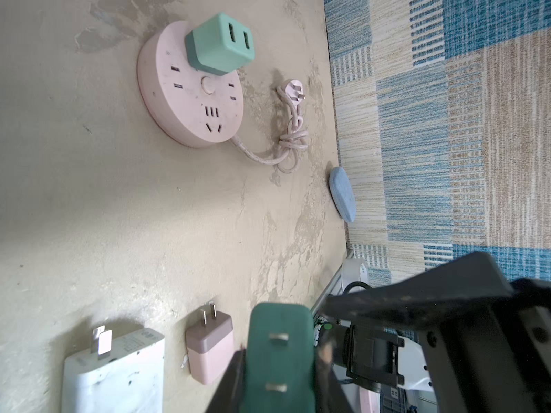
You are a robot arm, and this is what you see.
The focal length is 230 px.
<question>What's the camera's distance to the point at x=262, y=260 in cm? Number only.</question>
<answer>32.7</answer>
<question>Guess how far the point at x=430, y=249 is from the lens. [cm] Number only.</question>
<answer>56.9</answer>
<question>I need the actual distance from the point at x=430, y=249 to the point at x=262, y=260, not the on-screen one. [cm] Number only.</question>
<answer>47.3</answer>
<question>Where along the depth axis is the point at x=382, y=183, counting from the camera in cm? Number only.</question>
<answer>59.8</answer>
